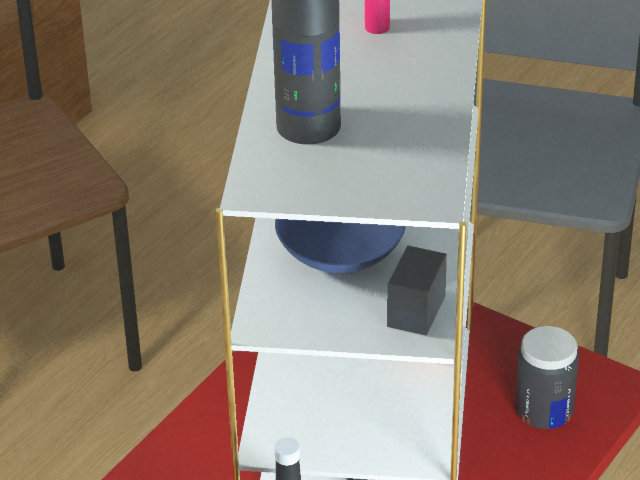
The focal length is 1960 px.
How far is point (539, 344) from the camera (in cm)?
272.7
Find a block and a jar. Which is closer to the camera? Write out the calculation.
Block: at (416, 290), depth ≈ 228.2 cm
Jar: at (546, 377), depth ≈ 271.2 cm
Depths: 228.2 < 271.2
Answer: block
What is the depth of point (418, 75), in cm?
238.1
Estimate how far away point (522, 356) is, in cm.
273.3
